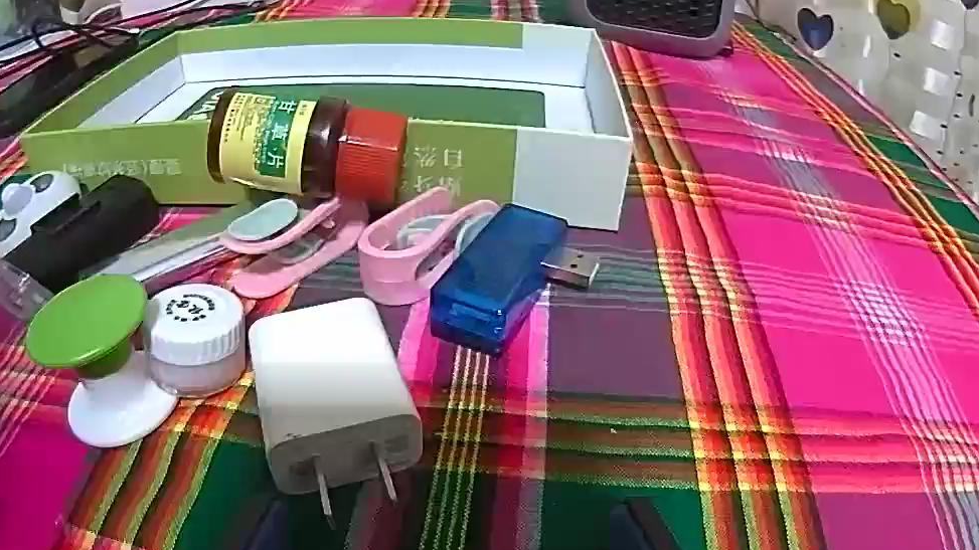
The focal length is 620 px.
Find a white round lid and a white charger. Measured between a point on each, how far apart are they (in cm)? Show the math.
White round lid: at (194, 324), depth ≈ 14.4 cm
White charger: at (339, 419), depth ≈ 12.1 cm
Difference across the image ≈ 4.5 cm
Depth difference = 14.4 − 12.1 = 2.3 cm
Distance = √(difference across the image² + depth difference²) = √(4.5² + 2.3²) = 5.1 cm
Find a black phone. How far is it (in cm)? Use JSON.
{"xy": [43, 87], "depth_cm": 33.9}
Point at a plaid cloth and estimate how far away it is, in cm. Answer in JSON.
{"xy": [842, 391], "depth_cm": 15.2}
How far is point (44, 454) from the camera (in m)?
0.135
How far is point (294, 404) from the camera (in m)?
0.125
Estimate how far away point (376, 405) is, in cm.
12.4
